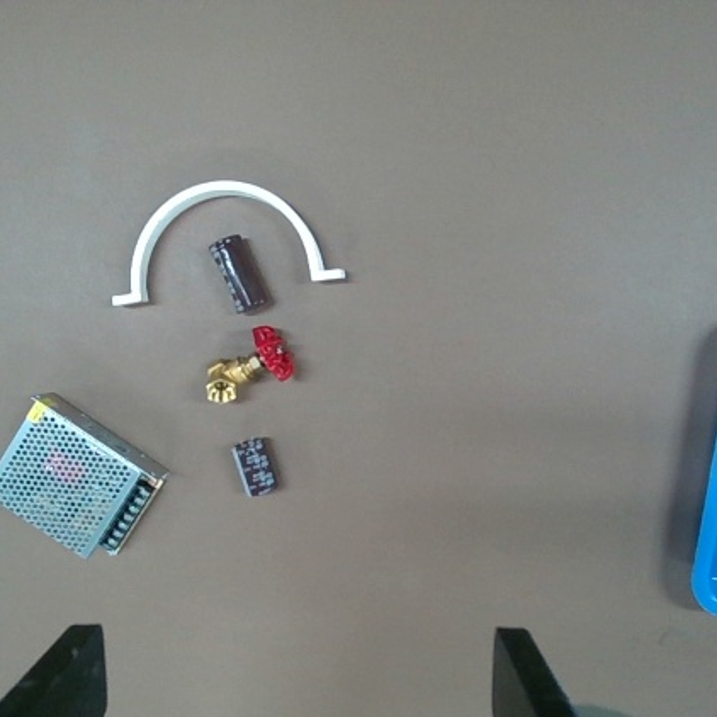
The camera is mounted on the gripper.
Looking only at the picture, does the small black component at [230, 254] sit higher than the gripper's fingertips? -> yes
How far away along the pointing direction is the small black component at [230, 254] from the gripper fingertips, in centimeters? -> 40.1 centimeters
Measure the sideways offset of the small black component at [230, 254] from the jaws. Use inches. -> left 3.2 inches
